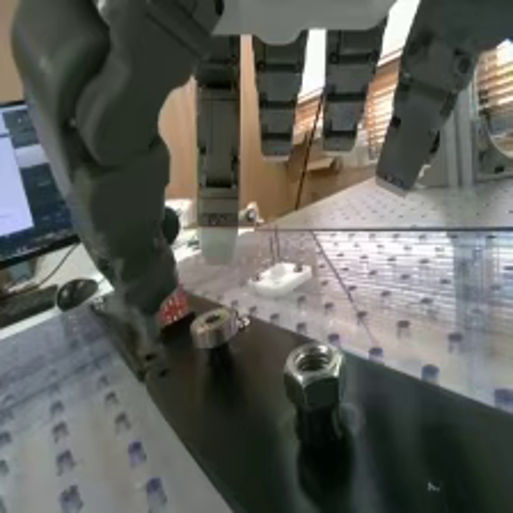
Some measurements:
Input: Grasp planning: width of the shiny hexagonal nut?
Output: 0.019 metres.
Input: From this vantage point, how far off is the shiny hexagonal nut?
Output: 0.097 metres.
